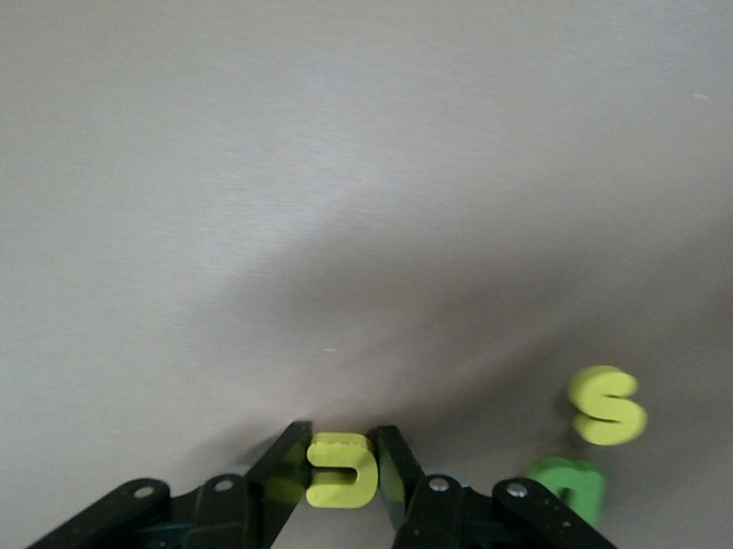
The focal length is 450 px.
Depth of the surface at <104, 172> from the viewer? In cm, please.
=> about 14.6 cm
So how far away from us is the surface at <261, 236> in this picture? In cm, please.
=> about 14.8 cm
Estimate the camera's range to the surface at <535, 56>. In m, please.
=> about 0.143 m
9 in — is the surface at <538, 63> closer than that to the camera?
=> yes
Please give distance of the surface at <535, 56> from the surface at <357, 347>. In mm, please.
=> about 112 mm
